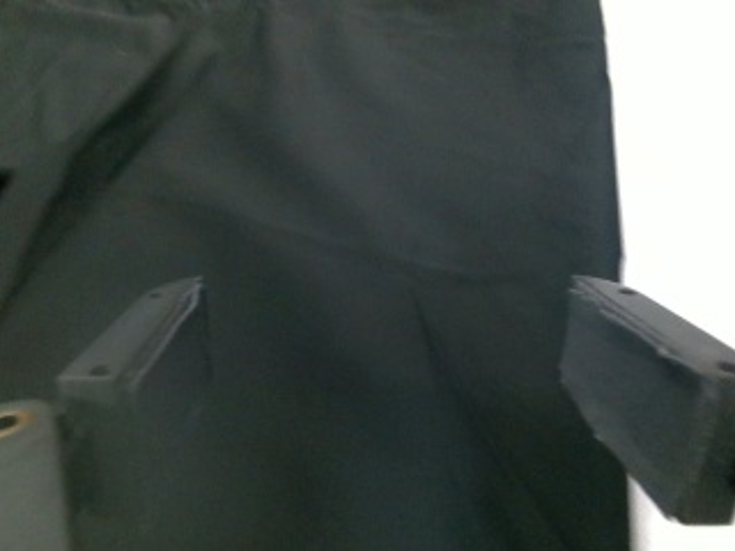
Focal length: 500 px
Q1. How far off is the point at x=343, y=327 from whoever took this picture? Measure in mm. No need to be exact. Answer in JSON.
A1. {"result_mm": 148}

Q2. Need depth of the point at x=44, y=90 from the camera. Measure in mm. No need to be exact. Answer in JSON.
A2. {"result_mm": 243}

Q3. checking depth order, the point at x=318, y=501 or the point at x=715, y=223 nearer the camera? Answer in JSON.
A3. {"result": "point at x=318, y=501"}

Q4. What distance separates the point at x=681, y=193 from the camera? Measure in mm. No need to be exact. Answer in JSON.
A4. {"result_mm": 158}

